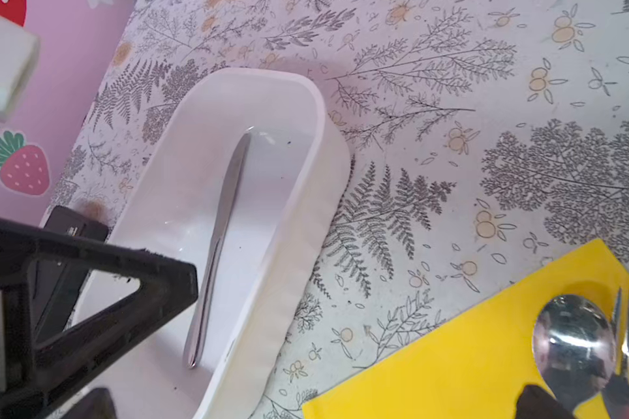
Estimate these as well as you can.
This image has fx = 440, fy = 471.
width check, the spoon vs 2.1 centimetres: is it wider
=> yes
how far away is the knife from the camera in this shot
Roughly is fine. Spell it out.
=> thirty-four centimetres
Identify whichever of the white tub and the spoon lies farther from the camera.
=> the white tub
